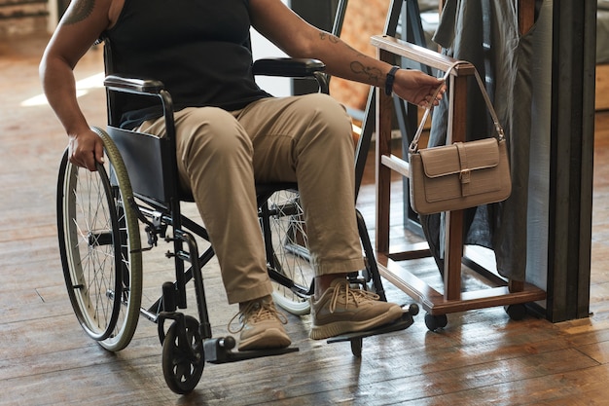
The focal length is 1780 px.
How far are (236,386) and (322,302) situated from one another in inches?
12.4

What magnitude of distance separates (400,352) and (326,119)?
0.75 m

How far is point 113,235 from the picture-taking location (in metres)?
3.72

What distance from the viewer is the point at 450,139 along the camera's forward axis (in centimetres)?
416

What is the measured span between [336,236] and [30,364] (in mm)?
899

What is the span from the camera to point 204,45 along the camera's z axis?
4012 mm

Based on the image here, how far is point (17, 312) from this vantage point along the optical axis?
4.76 meters

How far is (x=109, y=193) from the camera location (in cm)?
371

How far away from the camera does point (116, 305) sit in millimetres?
3939

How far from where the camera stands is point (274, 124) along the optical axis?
3.82 metres

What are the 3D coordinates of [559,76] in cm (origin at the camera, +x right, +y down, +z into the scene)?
(59, -29, 413)

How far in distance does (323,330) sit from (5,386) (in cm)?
74

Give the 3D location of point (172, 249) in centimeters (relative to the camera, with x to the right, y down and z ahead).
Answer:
(-42, 15, 561)

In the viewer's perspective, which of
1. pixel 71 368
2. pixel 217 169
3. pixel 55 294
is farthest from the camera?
pixel 55 294

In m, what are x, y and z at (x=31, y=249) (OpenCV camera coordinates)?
(-0.88, 0.15, 5.75)

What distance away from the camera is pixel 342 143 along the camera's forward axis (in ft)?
12.0

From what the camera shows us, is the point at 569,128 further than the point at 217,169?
Yes

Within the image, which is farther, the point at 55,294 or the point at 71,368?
the point at 55,294

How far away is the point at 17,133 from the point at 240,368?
519 centimetres

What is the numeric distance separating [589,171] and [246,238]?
1.13 meters

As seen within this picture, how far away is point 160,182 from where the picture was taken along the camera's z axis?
3.62 metres

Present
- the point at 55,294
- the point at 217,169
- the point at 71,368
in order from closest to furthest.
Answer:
the point at 217,169 → the point at 71,368 → the point at 55,294
